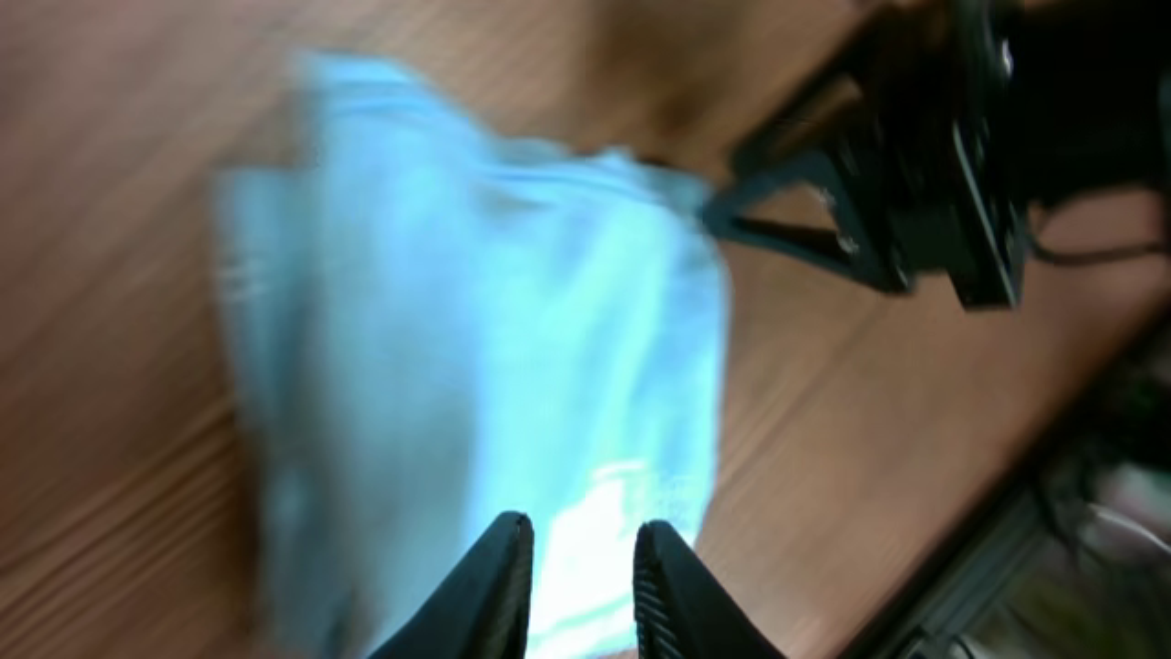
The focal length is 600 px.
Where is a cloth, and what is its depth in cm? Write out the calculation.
Position in the image: (472, 291)
Edge pixels: (231, 353), (722, 357)
Apparent size = sqrt((722 - 231)^2 + (357 - 353)^2) = 491 px
True size: about 21.9 cm
Distance = focal length * true size / apparent size = 600 * 21.9 / 491 = 26.8 cm
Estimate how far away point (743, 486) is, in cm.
33.1
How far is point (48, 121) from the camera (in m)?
0.193
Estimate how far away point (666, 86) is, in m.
0.271
